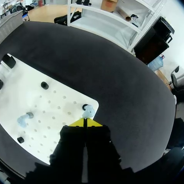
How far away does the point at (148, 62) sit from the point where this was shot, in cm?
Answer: The depth is 113.0 centimetres.
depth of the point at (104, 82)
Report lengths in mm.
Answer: About 162 millimetres.
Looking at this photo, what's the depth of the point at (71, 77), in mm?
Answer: It's roughly 151 millimetres from the lens.
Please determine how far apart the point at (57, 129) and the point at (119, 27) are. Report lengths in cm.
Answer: Just about 177.9 centimetres.
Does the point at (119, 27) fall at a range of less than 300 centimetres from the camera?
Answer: Yep.
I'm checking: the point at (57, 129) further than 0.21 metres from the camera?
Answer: Nope.
